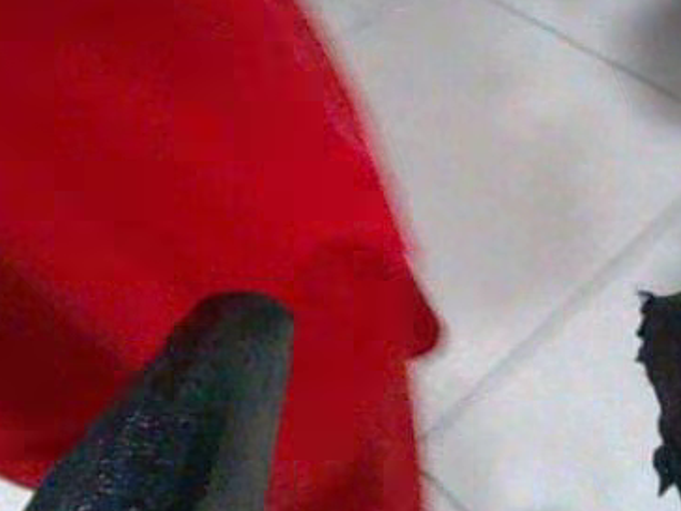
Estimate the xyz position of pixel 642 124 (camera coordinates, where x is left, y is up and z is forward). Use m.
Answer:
(-0.366, 0.158, 0.874)

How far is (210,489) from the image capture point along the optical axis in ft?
0.215

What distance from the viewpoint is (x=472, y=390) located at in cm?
75.1

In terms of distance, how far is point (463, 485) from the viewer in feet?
2.294

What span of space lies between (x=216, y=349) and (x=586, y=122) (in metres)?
0.883

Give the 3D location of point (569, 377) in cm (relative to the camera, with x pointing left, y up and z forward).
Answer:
(-23.0, -12.2, 73.5)

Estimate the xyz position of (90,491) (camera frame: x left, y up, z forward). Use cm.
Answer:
(2.0, -1.9, 6.2)

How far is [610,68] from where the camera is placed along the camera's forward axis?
3.027ft

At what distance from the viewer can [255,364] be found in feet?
0.277

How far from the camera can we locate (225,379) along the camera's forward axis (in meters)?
0.076

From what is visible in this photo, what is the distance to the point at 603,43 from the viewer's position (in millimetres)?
946

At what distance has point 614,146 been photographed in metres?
0.865

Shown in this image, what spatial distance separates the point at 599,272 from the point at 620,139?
0.184m

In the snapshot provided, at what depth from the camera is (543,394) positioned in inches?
28.81
